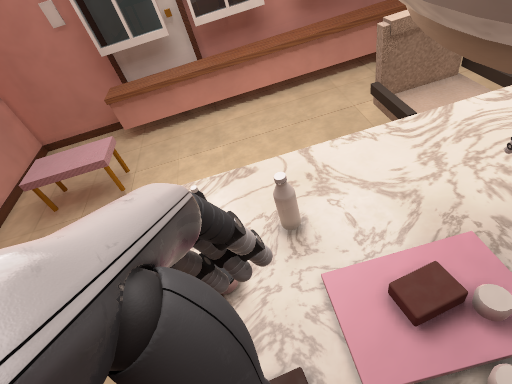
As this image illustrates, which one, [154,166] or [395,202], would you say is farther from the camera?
[154,166]

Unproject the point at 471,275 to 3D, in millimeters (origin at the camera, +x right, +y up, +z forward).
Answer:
(542, -210, 759)

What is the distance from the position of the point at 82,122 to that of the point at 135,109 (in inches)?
35.64

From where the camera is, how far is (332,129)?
2.73 metres

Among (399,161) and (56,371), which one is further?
(399,161)

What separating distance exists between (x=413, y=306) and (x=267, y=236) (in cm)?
47.9

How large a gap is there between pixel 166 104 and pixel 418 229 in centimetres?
302.6

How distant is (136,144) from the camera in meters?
3.42

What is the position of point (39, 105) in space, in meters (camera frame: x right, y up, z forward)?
(-2.504, 1.000, 3.489)

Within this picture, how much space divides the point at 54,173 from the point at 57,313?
2.92 m

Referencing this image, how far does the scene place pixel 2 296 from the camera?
68mm

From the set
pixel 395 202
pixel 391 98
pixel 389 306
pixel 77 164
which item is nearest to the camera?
pixel 389 306

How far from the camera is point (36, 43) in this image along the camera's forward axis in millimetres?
3092

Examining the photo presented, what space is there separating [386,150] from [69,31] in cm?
339.5

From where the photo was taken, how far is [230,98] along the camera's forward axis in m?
3.69

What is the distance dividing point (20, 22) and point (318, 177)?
3.50m

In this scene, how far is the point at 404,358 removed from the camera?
0.67 meters

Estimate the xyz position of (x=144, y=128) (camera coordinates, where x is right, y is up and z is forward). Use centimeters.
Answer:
(-135.5, 77.2, 366.7)

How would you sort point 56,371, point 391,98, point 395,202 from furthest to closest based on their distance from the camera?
point 391,98
point 395,202
point 56,371

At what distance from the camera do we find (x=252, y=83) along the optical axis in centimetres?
333.0

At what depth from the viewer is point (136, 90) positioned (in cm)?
312.3

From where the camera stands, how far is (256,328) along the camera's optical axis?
0.81 meters

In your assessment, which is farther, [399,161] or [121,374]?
[399,161]
